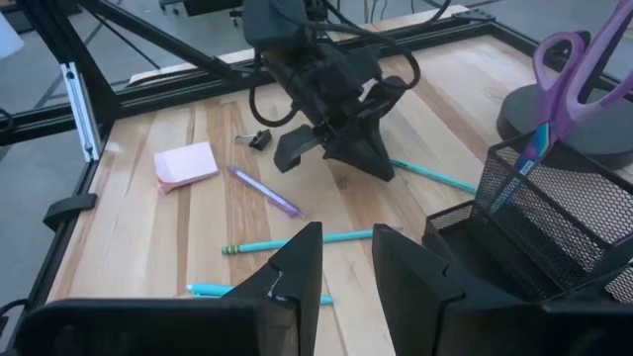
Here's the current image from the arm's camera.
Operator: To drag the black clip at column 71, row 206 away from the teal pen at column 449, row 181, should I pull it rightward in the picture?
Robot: no
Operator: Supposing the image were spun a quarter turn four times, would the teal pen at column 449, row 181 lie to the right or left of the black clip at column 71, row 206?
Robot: right
